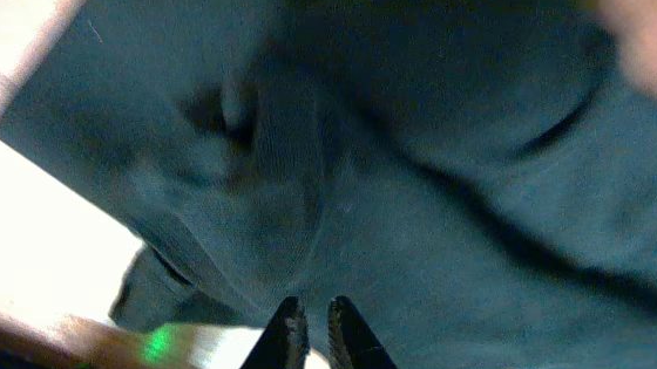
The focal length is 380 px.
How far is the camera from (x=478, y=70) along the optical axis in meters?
0.15

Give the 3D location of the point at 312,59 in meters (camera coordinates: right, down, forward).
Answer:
(-0.006, -0.049, 0.147)

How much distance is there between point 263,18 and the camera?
0.458 ft

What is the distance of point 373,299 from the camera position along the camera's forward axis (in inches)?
7.83

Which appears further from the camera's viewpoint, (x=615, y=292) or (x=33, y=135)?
(x=615, y=292)

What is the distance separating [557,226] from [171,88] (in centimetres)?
18.8

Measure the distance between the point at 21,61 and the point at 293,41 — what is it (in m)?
0.10

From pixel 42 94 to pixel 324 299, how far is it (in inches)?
6.07

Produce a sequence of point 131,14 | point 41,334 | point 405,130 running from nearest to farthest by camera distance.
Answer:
point 131,14, point 405,130, point 41,334

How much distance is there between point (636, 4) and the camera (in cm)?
15.2

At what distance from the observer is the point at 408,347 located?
0.21m

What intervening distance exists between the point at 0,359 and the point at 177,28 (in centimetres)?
19.5

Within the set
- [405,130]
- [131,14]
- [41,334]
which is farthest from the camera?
[41,334]

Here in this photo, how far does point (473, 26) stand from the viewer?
14.6cm

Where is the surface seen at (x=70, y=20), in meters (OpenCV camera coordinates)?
(-0.094, -0.060, 0.134)

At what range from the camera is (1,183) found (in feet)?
0.52

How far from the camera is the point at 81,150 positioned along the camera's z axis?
6.09 inches

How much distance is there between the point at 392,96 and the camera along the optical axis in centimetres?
15.5

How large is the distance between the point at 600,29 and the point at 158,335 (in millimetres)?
249

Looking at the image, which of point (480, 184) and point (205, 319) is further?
point (205, 319)

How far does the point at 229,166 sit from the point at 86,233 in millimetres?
79

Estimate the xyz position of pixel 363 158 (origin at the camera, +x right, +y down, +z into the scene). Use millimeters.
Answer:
(15, -11, 164)

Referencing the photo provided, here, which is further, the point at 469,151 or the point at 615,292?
the point at 615,292
